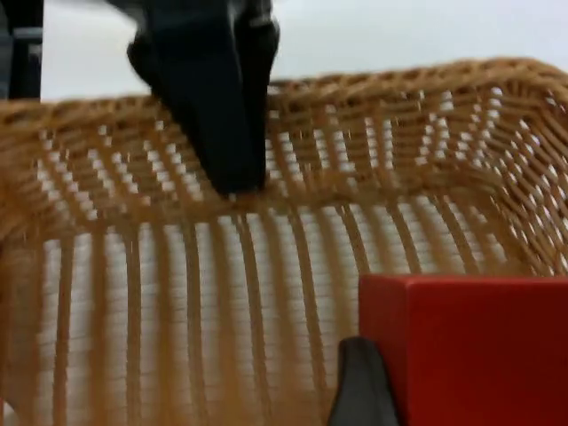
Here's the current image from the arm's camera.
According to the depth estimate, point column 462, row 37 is 61.0 cm from the camera.
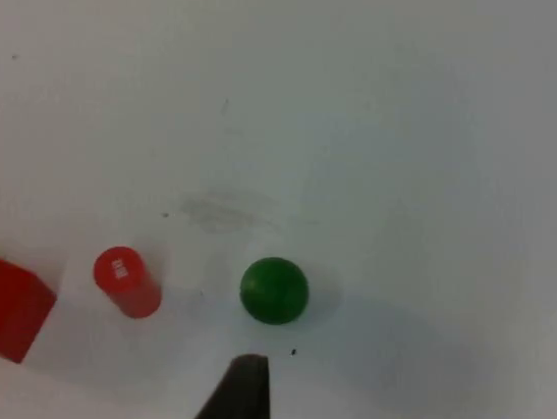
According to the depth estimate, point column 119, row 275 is 35.9 cm from the camera.
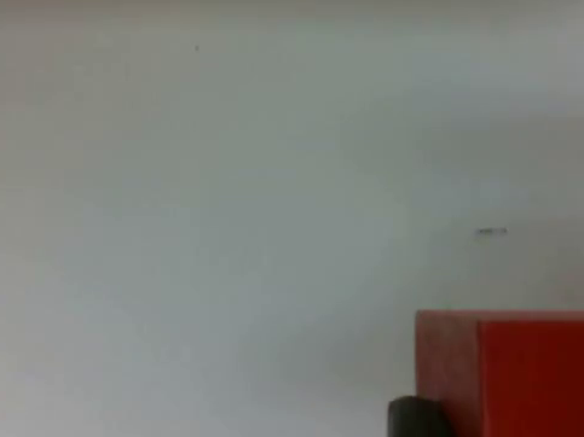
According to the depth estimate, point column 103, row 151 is 27.1 cm from the camera.
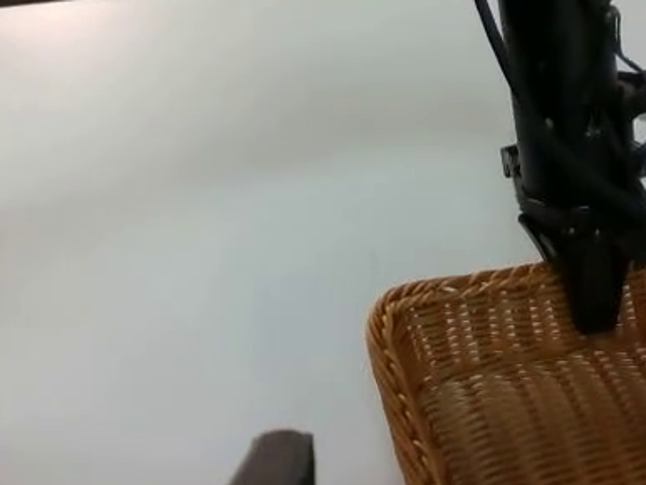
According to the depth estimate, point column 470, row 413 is 58.0 cm from the camera.
